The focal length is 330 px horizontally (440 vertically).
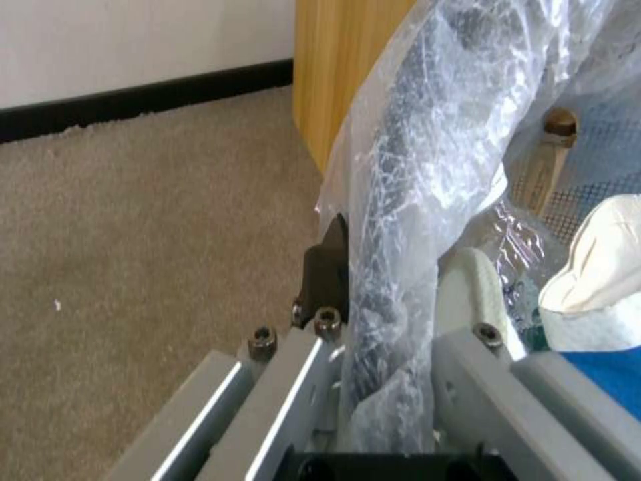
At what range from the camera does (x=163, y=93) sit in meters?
0.70

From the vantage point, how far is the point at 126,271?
49.5 cm

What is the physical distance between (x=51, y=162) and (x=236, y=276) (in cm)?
41.2

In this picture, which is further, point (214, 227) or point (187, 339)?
point (214, 227)

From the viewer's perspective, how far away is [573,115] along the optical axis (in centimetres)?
17.3

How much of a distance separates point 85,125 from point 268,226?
43.5cm

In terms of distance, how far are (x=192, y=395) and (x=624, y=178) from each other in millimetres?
216

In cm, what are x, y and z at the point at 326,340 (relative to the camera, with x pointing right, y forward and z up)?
(0.2, 9.8, -2.2)

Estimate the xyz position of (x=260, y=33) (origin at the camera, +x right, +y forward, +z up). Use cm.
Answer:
(-13.3, 72.3, 34.3)

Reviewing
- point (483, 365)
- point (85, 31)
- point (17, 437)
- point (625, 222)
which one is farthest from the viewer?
point (85, 31)

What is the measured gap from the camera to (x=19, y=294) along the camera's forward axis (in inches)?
17.95

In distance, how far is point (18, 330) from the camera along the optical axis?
1.402 feet

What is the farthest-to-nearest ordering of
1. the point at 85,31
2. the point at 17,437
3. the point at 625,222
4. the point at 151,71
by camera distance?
the point at 151,71 → the point at 85,31 → the point at 17,437 → the point at 625,222

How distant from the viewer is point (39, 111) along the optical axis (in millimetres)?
618

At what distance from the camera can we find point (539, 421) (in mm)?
67

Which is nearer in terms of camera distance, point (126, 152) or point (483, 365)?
point (483, 365)

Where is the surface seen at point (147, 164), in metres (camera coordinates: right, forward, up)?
(-0.334, 0.630, 0.111)

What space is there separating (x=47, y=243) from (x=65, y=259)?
0.141 feet

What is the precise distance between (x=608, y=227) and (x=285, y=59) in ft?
2.47

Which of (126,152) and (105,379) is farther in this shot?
(126,152)

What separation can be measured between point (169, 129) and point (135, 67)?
0.344 feet

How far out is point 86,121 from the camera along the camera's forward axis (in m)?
0.66

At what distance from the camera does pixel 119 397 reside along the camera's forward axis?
1.295 feet
